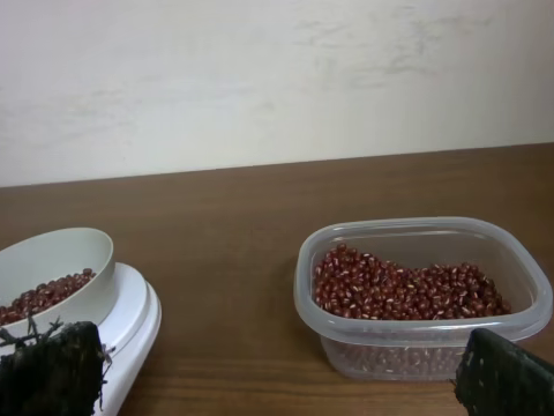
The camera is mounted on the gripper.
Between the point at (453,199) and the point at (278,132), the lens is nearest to the point at (453,199).
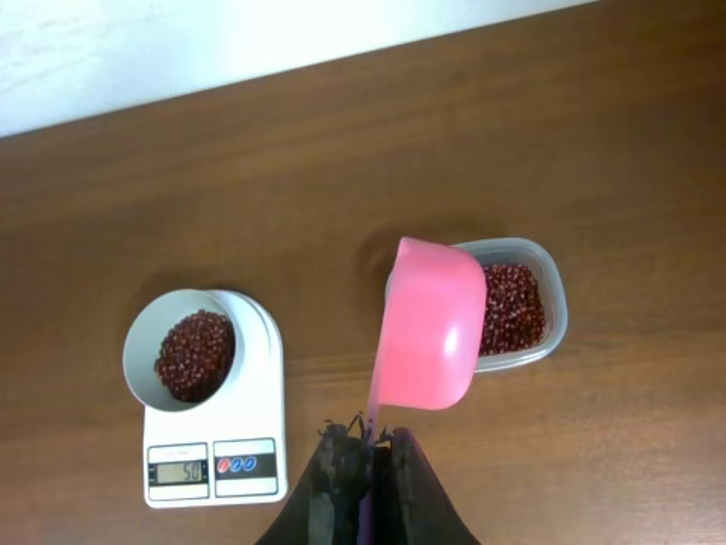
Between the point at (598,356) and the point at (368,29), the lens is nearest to the point at (598,356).
